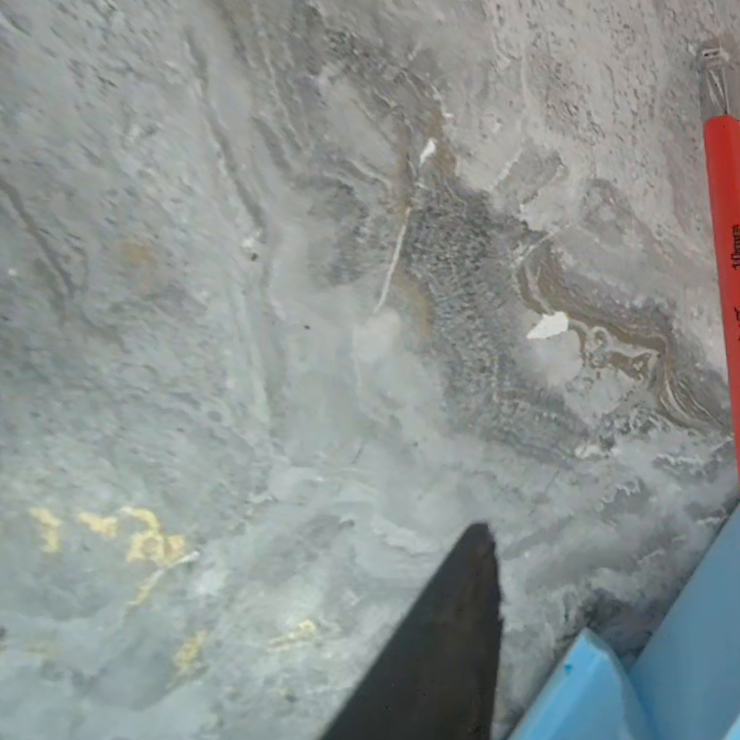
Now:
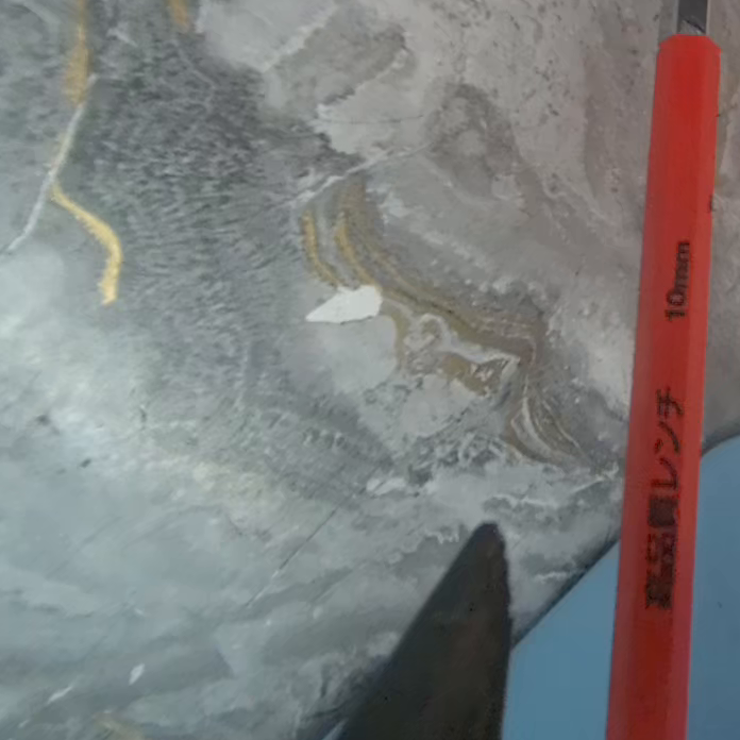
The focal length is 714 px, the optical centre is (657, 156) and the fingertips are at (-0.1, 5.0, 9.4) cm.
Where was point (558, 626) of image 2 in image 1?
[717, 560]
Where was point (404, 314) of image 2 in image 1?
[582, 328]
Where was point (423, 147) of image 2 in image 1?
[579, 220]
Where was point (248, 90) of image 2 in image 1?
[483, 203]
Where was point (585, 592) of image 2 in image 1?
[732, 530]
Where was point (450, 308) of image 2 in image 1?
[609, 321]
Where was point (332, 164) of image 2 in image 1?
[530, 238]
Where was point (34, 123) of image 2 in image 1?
[383, 239]
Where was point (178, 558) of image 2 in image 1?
[469, 510]
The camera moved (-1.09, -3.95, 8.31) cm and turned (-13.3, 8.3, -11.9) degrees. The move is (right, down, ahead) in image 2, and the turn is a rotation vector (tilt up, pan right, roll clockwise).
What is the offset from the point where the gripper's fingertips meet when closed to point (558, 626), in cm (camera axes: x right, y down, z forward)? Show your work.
Same point in image 1: (717, 560)
Lens distortion: small
Without the rotation = (717, 560) rotated by (13.3, -8.3, 11.9) degrees = (552, 359)
Disparity in y = 359 − 626 = -267 px
Pixels from centre = 359 − 156 = 203 px
Depth = (focal length × move down − pixels from centre × move ahead) ÷ disparity = (714 × (-3.95) − 203 × 8.31) ÷ (-267) = (-2820.3 − 1686.93) ÷ (-267) = -4507.23 ÷ (-267) = 16.9 cm
Right of the camera ≈ -2.3 cm
Down from the camera ≈ 10.4 cm
Offset = (right, down, depth) − fingertips = (-2.3, 10.4, 16.9) − (-0.1, 5.0, 9.4) = (-2.2, 5.4, 7.5) cm
Would the fingertips close on that exact spot? no
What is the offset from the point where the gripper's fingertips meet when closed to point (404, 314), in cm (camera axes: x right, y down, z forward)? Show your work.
Same point in image 1: (582, 328)
Lens distortion: small
Without the rotation = (582, 328) rotated by (13.3, -8.3, 11.9) degrees = (461, 133)
Disparity in y = 133 − 314 = -181 px
Pixels from centre = 133 − 156 = -23 px
Depth = (focal length × move down − pixels from centre × move ahead) ÷ disparity = (714 × (-3.95) − (-23) × 8.31) ÷ (-181) = (-2820.3 − (-191.13)) ÷ (-181) = -2629.17 ÷ (-181) = 14.5 cm
Right of the camera ≈ -5.1 cm
Down from the camera ≈ 3.0 cm
Offset = (right, down, depth) − fingertips = (-5.1, 3.0, 14.5) − (-0.1, 5.0, 9.4) = (-5.0, -2.0, 5.1) cm
Would the fingertips close on that exact spot? no
